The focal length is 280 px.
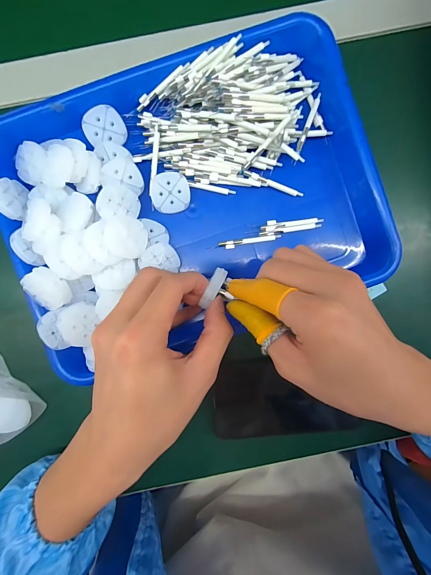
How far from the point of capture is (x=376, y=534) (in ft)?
0.763

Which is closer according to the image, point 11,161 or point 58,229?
point 58,229

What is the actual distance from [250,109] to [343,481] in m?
0.406

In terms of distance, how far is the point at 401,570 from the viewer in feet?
0.646

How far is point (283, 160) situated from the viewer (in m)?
0.265

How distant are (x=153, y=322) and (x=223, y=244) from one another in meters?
0.128

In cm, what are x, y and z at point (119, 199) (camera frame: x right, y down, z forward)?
(-8.3, -7.6, 24.3)

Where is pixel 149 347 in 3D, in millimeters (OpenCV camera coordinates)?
(-37, 34, 158)

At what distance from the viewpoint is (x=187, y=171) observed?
25.9 centimetres

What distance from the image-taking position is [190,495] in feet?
1.134

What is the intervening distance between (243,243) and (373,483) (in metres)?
0.260

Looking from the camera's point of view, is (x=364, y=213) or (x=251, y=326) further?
(x=364, y=213)

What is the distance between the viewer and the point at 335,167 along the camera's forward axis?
0.270 m

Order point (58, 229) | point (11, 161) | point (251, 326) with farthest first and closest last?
point (11, 161)
point (58, 229)
point (251, 326)

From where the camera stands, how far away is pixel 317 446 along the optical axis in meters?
0.298

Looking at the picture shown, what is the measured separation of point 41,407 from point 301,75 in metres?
0.402

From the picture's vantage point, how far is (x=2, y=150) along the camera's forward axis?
0.245m

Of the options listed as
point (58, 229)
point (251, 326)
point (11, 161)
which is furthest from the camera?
point (11, 161)

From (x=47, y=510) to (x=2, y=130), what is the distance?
0.307 metres

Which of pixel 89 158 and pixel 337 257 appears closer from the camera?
pixel 89 158

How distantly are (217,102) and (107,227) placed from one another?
0.466 ft

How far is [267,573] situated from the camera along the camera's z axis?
0.219 metres

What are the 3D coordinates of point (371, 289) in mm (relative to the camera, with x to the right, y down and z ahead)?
(157, 2, 279)
